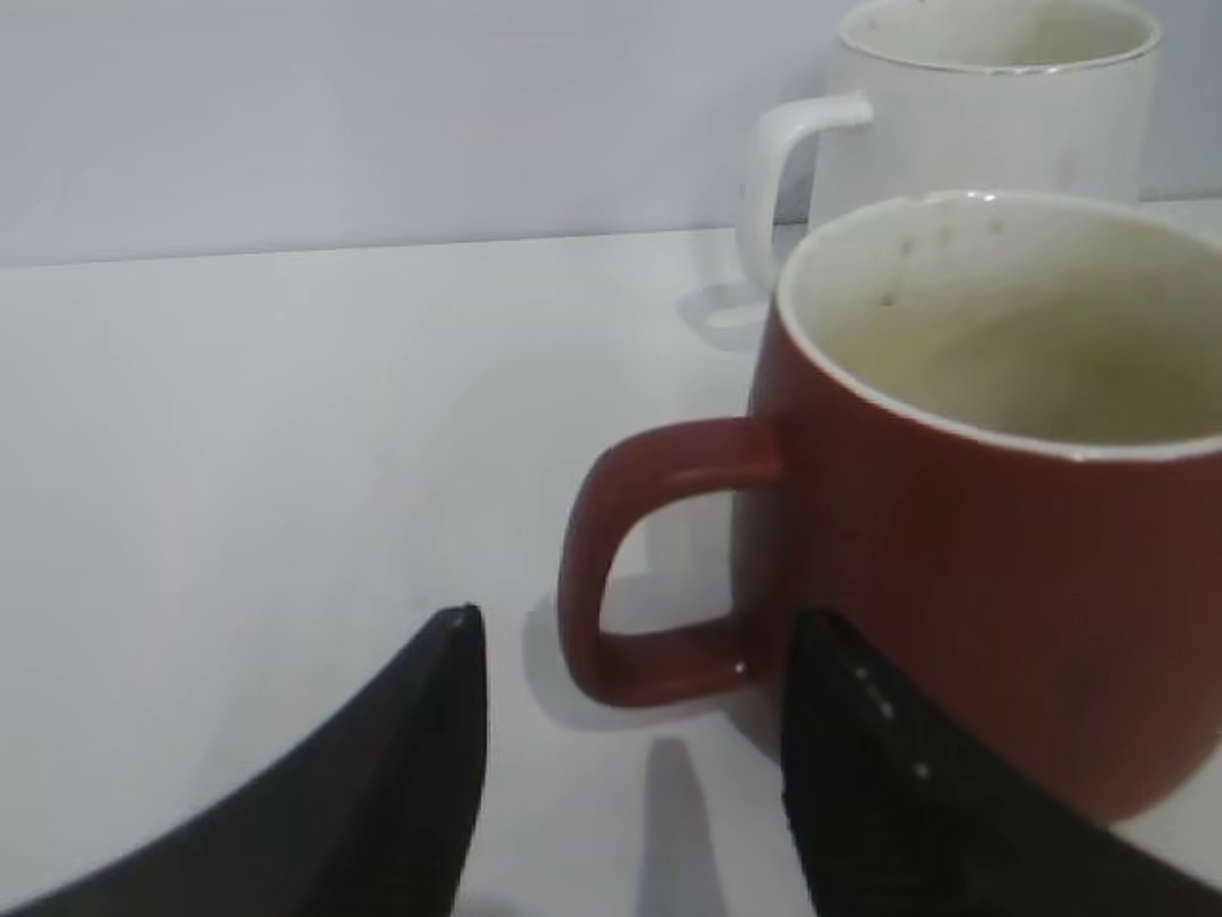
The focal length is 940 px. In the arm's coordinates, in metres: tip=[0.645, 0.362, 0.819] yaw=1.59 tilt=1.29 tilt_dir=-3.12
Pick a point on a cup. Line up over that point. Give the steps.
Cup: pixel (951, 94)
Going straight down, the gripper lands at: (633, 903)
Offset right in the picture: about 0.078 m
Offset up in the picture: about 0.153 m
Picture right, in the arm's axes = (cos(yaw), sin(yaw)) = (cos(1.59), sin(1.59)) = (-0.019, 1.000)
Picture up, in the arm's axes = (-sin(yaw), cos(yaw)) = (-1.000, -0.019)
Move = offset right * picture right + offset up * picture up = 0.078 * (-0.019, 1.000) + 0.153 * (-1.000, -0.019) = (-0.154, 0.075) m
Target = tip + move = (0.645, 0.362) + (-0.154, 0.075) = (0.491, 0.437) m
Distance to move = sqrt((-0.154)^2 + 0.075^2) = 0.171 m
Lined up before moving (within 0.02 m)? 0.171 >= 0.02, so no
